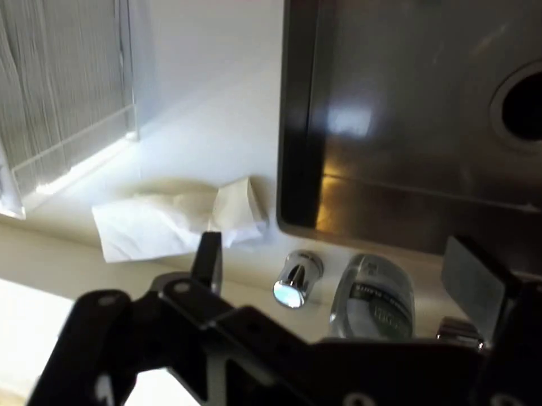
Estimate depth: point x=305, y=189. Close to 61.9 centimeters.
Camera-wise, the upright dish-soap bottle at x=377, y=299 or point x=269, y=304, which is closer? the upright dish-soap bottle at x=377, y=299
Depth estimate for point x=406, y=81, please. 53.3 centimeters.
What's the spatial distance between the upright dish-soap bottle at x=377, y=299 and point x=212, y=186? It comes to 22.1 centimeters.
